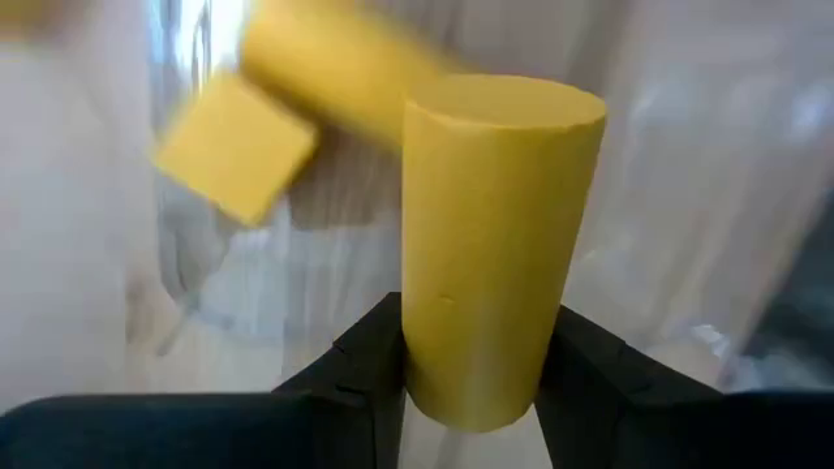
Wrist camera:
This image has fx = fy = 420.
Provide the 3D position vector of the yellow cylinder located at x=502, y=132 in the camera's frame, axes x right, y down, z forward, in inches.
[0.4, -0.5, 2.1]

